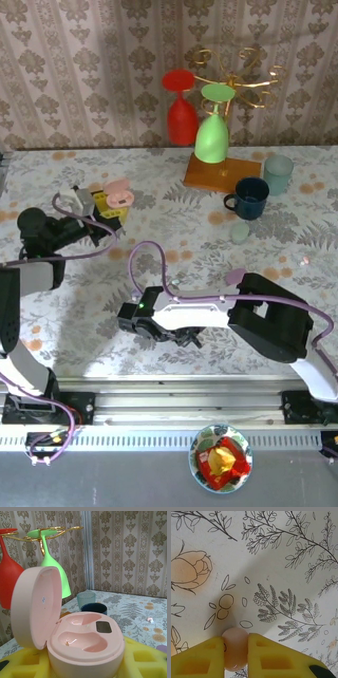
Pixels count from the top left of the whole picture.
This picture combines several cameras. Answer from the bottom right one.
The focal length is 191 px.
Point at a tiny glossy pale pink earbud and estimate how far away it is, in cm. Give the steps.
Location: (235, 648)
Edges: (235, 627), (235, 671)
Apparent size = 671 − 627 = 44 px
Real size ≈ 2.0 cm
Distance = focal length × real size ÷ apparent size = 191 × 2.0 ÷ 44 = 8.7 cm
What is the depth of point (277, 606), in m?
0.12
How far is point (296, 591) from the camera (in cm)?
12.7
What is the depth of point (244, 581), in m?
0.10
